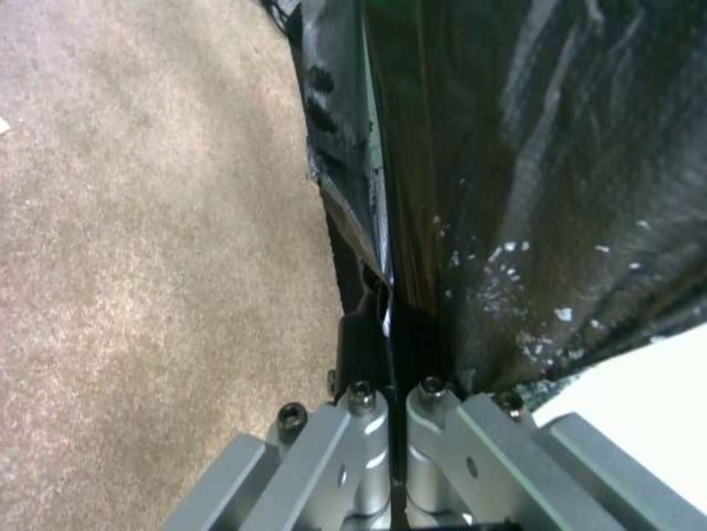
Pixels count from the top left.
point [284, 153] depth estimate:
617 millimetres
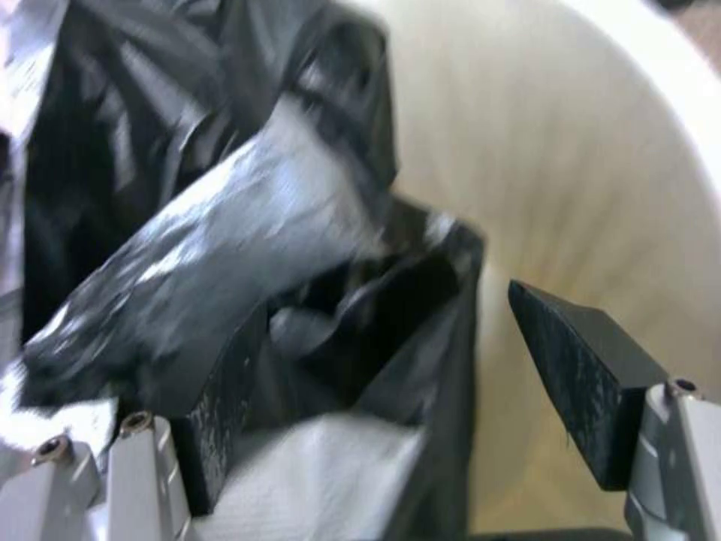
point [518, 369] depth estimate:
352 millimetres
